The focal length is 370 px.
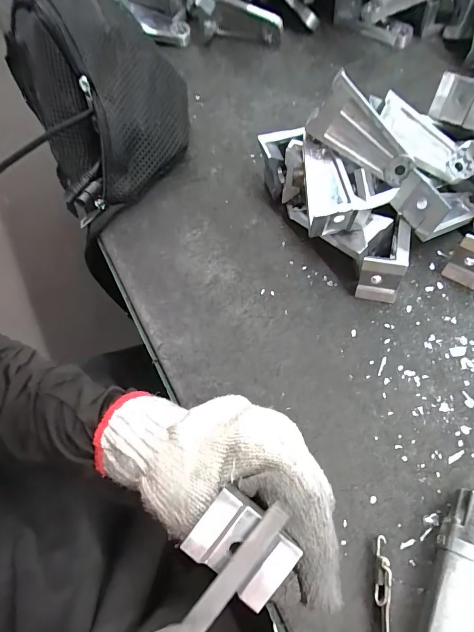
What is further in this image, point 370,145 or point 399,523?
point 370,145

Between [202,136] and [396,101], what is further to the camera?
[202,136]

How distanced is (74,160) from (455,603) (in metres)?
0.459

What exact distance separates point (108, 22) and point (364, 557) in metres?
0.492

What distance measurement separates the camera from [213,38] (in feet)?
1.588

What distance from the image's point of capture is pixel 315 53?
464 millimetres

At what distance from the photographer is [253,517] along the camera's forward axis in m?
0.156

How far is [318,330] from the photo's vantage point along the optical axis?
0.959 feet

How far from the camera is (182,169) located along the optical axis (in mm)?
392

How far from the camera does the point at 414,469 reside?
23.6cm

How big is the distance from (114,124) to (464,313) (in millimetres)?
336

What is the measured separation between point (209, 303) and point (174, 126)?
0.188 m

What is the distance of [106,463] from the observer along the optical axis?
0.216 m

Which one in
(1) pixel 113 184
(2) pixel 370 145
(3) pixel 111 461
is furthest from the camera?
(1) pixel 113 184

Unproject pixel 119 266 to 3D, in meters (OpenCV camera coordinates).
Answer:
(-0.105, -0.042, 0.347)

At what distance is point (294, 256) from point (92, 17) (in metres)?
0.297

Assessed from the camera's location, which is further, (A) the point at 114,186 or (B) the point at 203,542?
(A) the point at 114,186

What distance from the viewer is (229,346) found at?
295 millimetres

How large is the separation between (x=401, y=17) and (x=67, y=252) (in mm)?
1275

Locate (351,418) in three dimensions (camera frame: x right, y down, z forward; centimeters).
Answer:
(8.4, 7.6, 25.7)

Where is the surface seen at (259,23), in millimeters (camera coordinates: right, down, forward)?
(29, -336, 464)

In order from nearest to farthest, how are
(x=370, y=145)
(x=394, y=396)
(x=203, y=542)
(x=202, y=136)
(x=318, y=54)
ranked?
(x=203, y=542) < (x=394, y=396) < (x=370, y=145) < (x=202, y=136) < (x=318, y=54)

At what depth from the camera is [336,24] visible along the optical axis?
484 millimetres
